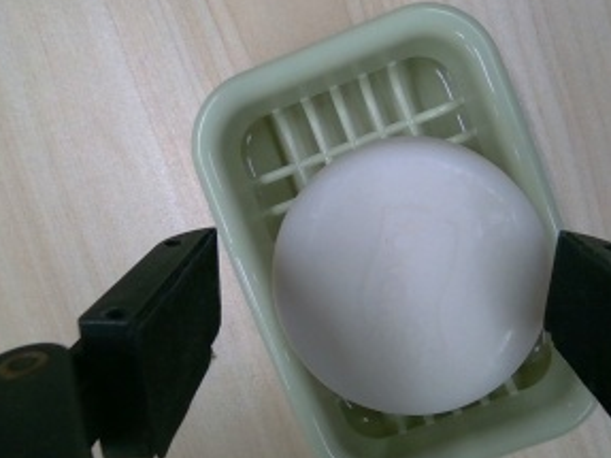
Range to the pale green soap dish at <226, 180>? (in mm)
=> 123
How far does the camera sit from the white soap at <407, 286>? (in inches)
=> 4.0
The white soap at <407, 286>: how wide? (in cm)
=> 5.8
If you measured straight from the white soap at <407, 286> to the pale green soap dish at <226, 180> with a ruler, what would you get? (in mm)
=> 56
